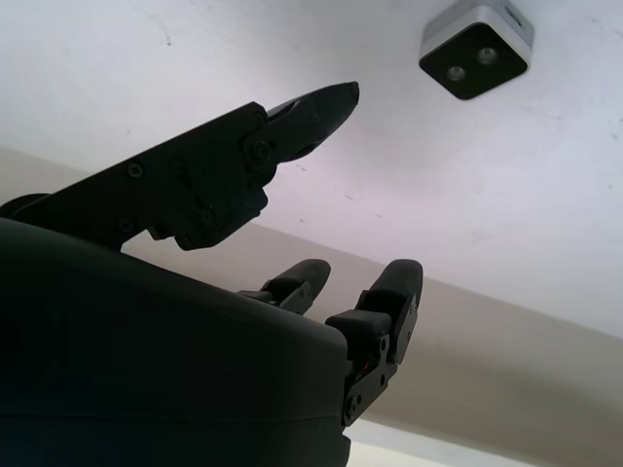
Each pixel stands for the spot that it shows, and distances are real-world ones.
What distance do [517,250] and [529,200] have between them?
0.12 metres

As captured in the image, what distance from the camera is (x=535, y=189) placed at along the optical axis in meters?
0.31

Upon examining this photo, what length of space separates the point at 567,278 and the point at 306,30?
0.43 m

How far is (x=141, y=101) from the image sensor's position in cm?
35.8

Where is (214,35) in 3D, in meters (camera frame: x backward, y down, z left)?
(-0.254, -0.133, 0.070)

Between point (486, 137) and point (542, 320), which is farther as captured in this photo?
point (542, 320)

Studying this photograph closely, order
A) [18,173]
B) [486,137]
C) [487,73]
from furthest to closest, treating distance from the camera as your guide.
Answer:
[18,173], [486,137], [487,73]

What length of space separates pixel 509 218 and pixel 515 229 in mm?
26

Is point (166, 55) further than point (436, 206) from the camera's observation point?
No

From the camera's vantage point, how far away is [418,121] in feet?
0.91

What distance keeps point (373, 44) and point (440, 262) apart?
38.2 cm

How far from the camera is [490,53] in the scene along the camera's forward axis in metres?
0.19

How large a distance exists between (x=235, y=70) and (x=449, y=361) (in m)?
0.59

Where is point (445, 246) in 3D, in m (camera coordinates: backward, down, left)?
(-0.484, 0.015, -0.159)

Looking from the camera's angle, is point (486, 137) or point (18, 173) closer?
point (486, 137)

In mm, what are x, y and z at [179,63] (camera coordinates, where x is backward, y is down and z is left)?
(-291, -131, 108)

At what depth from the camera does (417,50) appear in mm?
219

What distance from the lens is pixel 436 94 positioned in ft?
0.81

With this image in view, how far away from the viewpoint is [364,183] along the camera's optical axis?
0.39m

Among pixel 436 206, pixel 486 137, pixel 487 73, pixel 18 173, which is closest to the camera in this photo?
pixel 487 73

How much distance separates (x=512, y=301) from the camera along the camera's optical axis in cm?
61.9

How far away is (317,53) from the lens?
243 millimetres

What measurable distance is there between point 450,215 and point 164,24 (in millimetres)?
307
